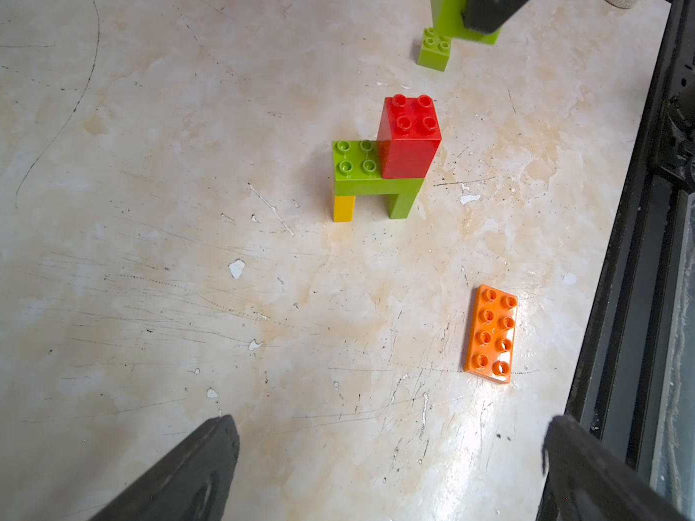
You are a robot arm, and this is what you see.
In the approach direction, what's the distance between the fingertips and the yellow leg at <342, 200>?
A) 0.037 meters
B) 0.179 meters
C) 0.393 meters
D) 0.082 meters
B

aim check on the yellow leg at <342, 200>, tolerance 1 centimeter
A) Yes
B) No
B

